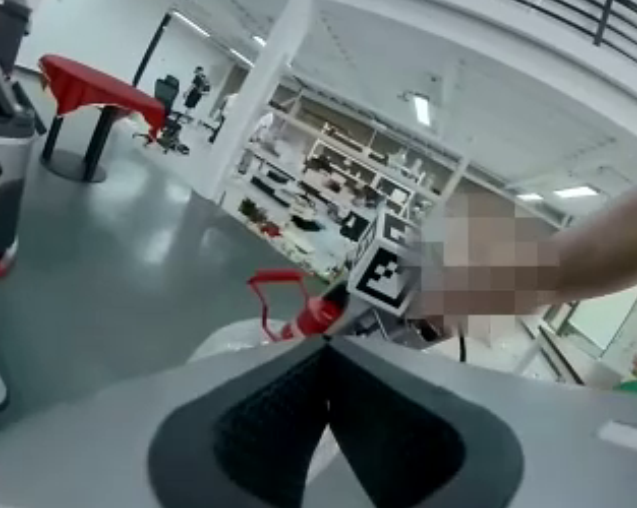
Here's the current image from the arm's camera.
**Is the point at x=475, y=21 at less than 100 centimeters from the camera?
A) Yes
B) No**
B

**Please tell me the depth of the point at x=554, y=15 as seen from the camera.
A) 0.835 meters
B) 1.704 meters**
B

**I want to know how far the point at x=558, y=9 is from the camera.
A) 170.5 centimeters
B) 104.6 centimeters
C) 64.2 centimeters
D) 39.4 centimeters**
A

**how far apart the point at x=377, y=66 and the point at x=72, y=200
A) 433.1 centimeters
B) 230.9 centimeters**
A

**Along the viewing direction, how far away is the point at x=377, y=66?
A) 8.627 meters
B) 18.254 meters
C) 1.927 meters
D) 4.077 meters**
D

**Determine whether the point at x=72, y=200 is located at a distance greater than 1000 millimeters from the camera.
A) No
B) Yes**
B

